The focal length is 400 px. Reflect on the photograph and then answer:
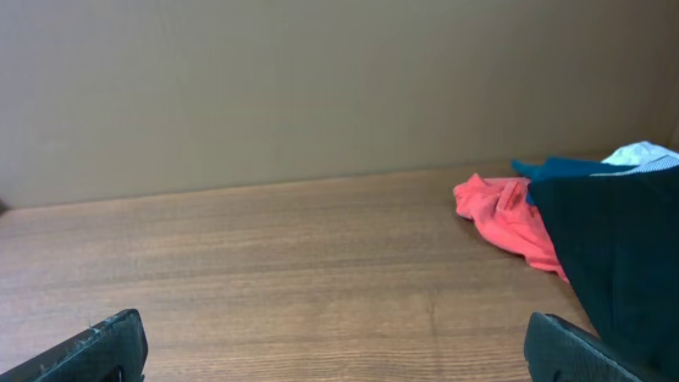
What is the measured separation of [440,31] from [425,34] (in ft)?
0.065

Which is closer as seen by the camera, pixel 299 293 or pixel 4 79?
pixel 299 293

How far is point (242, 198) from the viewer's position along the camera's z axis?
23.75 inches

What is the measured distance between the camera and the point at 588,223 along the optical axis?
375 mm

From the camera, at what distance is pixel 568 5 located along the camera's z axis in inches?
19.85

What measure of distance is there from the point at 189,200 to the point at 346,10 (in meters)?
0.365

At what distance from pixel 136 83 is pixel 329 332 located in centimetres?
44.6

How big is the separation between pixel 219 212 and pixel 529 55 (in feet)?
1.597

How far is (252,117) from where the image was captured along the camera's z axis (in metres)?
0.584

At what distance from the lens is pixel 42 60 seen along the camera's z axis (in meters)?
0.542

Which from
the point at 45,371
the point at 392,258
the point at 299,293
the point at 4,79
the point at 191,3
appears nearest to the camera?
the point at 45,371

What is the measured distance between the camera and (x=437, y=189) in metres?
0.556

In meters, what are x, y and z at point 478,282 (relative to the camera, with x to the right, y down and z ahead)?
(0.133, 0.088, 0.379)

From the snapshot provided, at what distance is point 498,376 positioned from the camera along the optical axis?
0.288 m

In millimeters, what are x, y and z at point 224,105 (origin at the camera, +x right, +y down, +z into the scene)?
(-167, -124, 574)

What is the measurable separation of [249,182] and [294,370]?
1.233 ft

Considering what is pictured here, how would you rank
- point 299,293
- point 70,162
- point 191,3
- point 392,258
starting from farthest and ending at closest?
1. point 70,162
2. point 191,3
3. point 392,258
4. point 299,293

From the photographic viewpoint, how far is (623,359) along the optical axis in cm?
6.8

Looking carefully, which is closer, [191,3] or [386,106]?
[191,3]

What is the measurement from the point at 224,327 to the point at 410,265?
193 mm

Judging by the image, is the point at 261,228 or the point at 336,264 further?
the point at 261,228

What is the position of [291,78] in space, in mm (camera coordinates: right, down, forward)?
(-67, -158, 554)

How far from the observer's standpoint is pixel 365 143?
1.983ft
